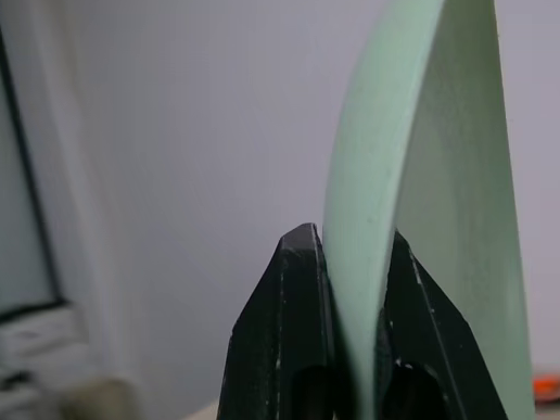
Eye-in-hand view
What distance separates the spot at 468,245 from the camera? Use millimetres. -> approximately 178 mm
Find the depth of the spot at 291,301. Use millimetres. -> approximately 63 mm
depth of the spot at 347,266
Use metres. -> approximately 0.066 m
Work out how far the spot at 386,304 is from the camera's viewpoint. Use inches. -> approximately 2.4 in
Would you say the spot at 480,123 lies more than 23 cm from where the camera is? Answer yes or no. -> no
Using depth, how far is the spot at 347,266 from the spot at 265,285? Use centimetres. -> approximately 1.3 cm
